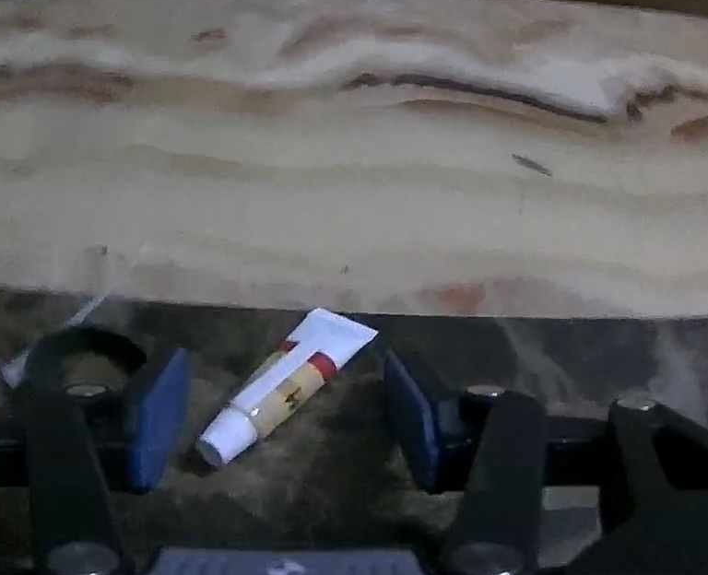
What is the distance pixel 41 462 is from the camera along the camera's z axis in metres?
0.07

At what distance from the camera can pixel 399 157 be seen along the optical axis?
26.0 cm

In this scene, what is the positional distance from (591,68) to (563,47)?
2.7 cm

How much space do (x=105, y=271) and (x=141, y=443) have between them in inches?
4.78

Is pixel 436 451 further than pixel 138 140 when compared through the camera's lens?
No

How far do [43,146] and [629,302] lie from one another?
9.06 inches

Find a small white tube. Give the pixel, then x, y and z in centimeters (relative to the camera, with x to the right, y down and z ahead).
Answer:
(288, 387), at (-1.6, 2.4, 16.5)

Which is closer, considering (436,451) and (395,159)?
(436,451)

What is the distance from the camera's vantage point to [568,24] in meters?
0.38

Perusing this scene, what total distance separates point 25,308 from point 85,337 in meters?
0.03

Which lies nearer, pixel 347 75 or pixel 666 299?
pixel 666 299

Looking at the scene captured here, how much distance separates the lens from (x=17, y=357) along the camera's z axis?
178mm

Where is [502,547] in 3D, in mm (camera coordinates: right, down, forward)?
(15, 26, 63)

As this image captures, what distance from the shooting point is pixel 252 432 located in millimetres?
156

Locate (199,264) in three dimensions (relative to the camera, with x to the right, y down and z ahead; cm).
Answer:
(-4.8, -0.7, 21.0)

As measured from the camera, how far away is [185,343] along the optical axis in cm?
18.6

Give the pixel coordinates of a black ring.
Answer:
(89,346)

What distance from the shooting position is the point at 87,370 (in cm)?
17.5

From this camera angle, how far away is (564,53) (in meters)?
0.34
